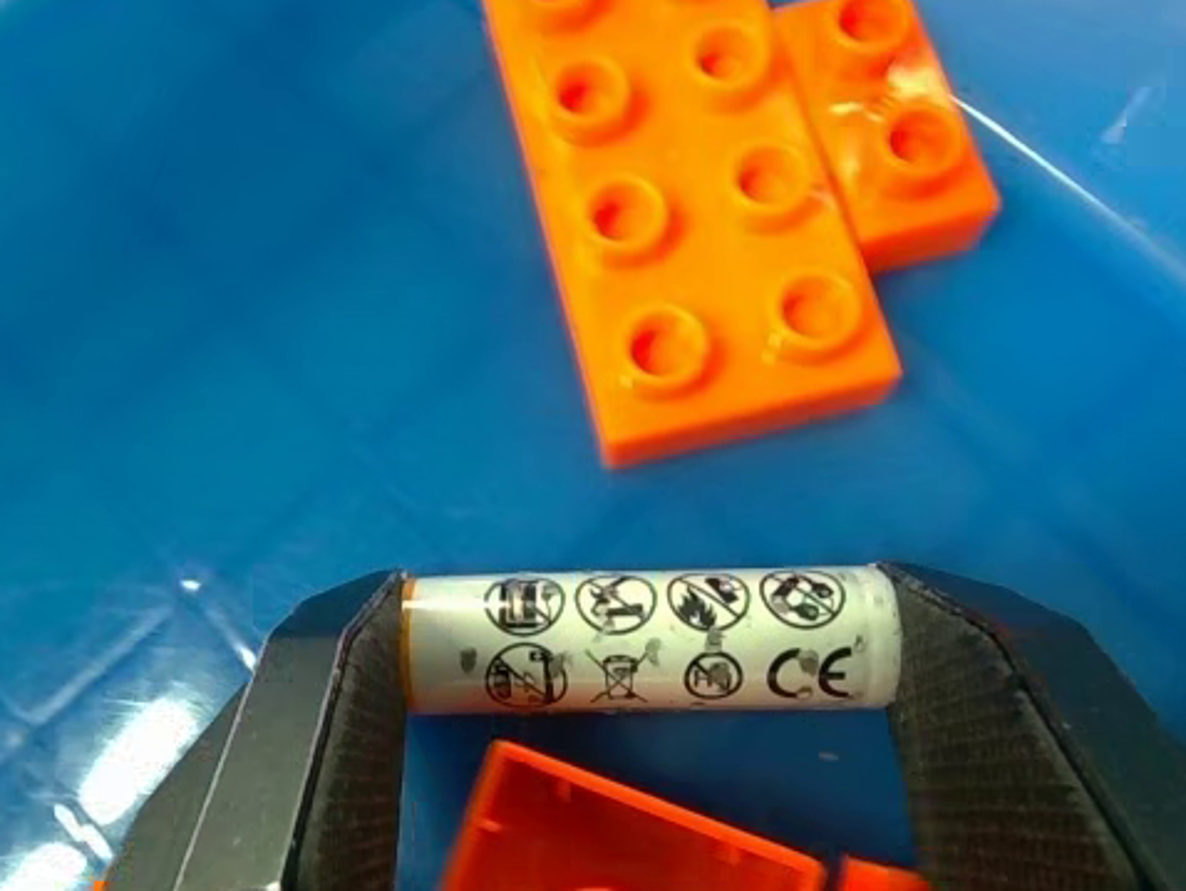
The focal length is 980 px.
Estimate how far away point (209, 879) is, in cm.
6.2
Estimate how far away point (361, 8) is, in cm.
13.7
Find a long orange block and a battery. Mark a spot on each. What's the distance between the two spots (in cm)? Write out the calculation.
Long orange block: pixel (720, 301), depth ≈ 10.7 cm
Battery: pixel (681, 636), depth ≈ 9.8 cm
Offset in the image plane ≈ 3.6 cm
Depth offset = 10.7 - 9.8 = 0.9 cm
Distance = √(offset in the image plane² + depth offset²) = √(3.6² + 0.9²) = 3.7 cm
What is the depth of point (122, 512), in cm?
12.4
